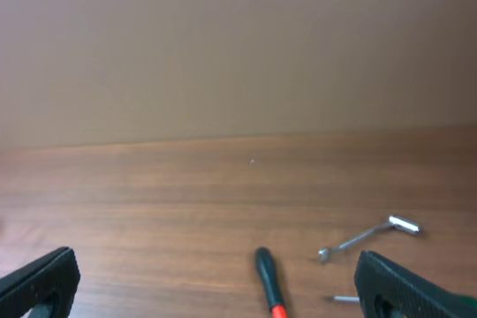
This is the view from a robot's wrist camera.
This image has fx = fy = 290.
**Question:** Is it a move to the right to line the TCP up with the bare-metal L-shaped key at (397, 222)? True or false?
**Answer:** True.

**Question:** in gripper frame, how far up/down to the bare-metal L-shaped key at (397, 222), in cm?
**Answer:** 15.1 down

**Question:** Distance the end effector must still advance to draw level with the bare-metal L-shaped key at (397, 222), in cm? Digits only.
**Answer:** 22.2

